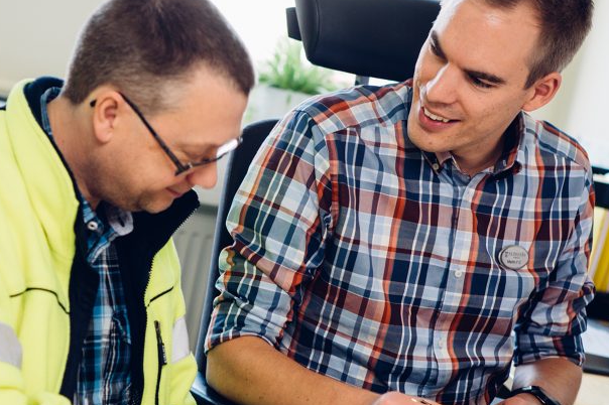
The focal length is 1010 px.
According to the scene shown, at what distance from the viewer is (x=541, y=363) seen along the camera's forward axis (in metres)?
1.71

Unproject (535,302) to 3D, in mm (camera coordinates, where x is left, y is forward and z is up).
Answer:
(-400, 1772, -174)

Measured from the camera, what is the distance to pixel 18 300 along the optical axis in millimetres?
1090

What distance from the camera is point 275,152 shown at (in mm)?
1605

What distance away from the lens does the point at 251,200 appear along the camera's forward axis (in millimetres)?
1579

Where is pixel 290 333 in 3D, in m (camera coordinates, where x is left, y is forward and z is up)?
(0.02, 1.65, -0.22)

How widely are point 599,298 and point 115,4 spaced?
1580 millimetres

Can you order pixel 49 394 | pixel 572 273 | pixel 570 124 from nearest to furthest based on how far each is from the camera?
pixel 49 394
pixel 572 273
pixel 570 124

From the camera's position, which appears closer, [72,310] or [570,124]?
[72,310]

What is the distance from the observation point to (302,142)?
1.61 m

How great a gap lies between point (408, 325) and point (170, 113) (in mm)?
629

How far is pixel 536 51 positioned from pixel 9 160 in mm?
863

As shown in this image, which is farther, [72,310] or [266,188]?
[266,188]

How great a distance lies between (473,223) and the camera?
167cm

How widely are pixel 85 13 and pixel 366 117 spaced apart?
1.40 metres

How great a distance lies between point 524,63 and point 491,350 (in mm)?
471

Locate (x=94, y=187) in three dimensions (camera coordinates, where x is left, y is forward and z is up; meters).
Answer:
(0.26, 1.23, 0.02)

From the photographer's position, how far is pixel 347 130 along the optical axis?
1639 mm

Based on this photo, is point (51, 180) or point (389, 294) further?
point (389, 294)

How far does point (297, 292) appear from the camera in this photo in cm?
162

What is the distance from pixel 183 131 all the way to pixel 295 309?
21.9 inches

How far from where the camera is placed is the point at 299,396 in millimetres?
1398

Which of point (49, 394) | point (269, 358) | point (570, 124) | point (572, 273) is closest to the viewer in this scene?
point (49, 394)
